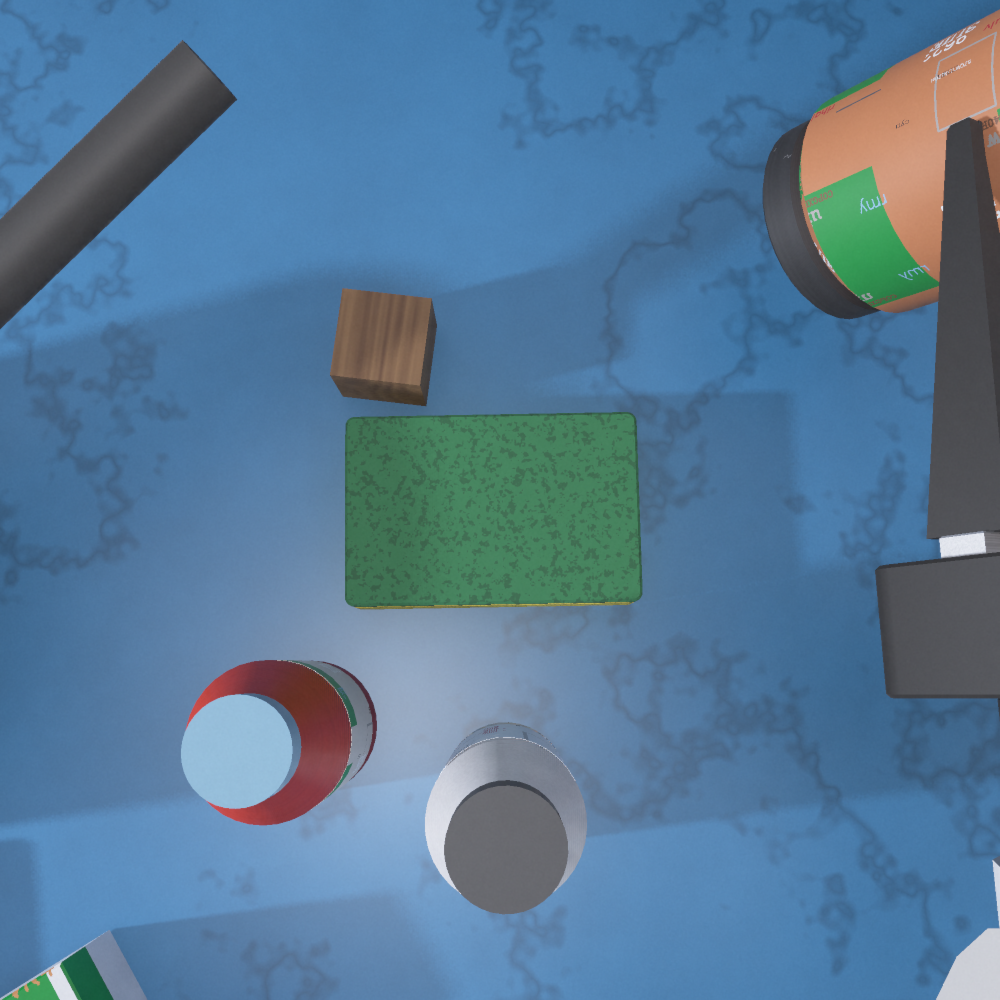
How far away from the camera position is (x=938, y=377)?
0.286 metres

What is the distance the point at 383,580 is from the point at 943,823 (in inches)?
8.81

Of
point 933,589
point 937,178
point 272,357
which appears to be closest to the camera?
point 933,589

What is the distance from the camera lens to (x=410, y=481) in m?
0.402

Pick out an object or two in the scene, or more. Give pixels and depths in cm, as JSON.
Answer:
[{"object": "bottle", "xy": [505, 819], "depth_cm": 26.9}, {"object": "block", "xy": [384, 347], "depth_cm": 40.3}]

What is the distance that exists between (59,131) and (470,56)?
0.169m

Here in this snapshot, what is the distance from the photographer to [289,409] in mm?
433

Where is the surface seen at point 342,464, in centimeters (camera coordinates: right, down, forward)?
(-6.1, -1.4, 43.0)

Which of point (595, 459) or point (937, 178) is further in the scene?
point (595, 459)

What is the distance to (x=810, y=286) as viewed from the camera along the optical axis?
363 millimetres

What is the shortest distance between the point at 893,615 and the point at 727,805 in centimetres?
16.1

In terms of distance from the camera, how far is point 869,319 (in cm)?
43.7

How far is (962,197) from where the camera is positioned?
0.290m

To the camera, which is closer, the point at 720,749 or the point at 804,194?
the point at 804,194

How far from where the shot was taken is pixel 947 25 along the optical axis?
17.92 inches

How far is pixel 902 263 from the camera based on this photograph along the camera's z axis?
335 mm

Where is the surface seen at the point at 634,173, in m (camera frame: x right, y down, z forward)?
(0.054, -0.131, 0.446)

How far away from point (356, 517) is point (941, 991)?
239mm
